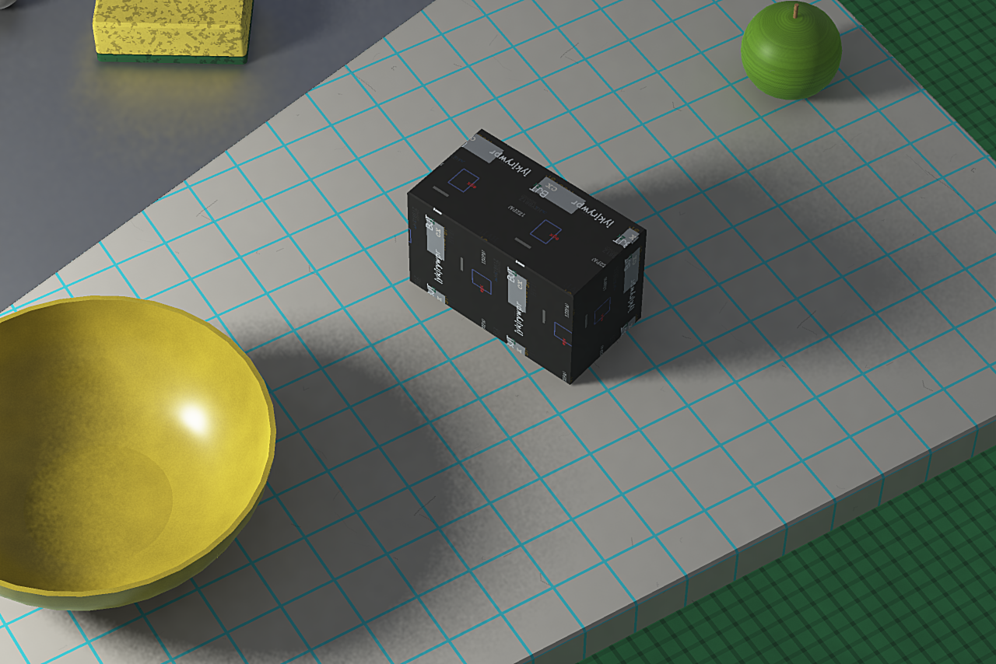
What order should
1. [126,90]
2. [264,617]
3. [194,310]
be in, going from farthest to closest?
[126,90] → [194,310] → [264,617]

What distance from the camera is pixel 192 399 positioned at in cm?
157.6

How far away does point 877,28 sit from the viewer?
2981 millimetres

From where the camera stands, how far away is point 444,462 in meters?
1.577

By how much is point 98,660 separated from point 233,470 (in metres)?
0.128

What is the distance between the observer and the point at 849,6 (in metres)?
3.001

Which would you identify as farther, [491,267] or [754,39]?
[754,39]

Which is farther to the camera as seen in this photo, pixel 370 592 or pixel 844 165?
pixel 844 165

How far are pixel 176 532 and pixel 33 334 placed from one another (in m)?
0.138

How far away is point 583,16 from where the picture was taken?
1.798 metres

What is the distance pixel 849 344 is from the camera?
163.1 centimetres

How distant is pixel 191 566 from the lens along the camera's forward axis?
1462 millimetres

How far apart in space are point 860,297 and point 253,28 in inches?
16.58

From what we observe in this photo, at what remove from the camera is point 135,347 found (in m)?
1.583

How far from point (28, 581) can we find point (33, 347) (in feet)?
0.459

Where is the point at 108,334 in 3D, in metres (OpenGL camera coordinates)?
(-0.214, -0.002, -1.582)

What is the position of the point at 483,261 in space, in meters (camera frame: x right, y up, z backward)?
(-0.008, 0.039, -1.591)
